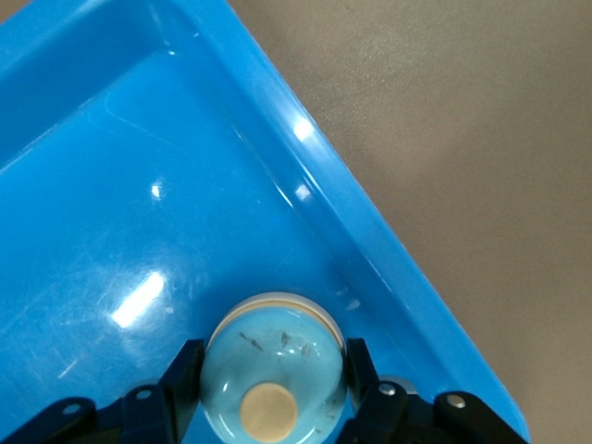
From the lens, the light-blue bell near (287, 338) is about 5 in away.
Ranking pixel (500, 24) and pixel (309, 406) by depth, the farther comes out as pixel (500, 24).
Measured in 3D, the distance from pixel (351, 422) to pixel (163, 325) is 4 in.
